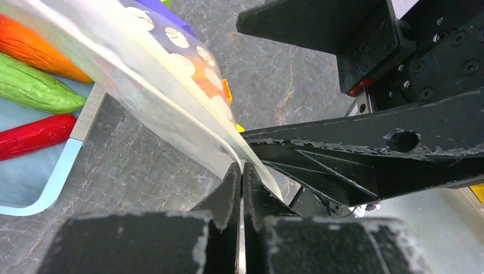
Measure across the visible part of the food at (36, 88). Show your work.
Physical size ≈ 3.9 cm
Opposite edges: (28, 108), (44, 72)
Size in the image = √((44 - 28)² + (108 - 72)²) = 39 px
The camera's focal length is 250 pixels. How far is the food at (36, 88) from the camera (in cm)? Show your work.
Depth = focal length · physical size / size in the image = 250 · 3.9 / 39 = 25.0 cm
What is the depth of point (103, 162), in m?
0.29
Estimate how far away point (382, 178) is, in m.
0.12
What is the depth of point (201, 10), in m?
0.42
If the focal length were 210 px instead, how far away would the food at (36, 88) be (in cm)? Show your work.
Depth = focal length · physical size / size in the image = 210 · 3.9 / 39 = 21.0 cm
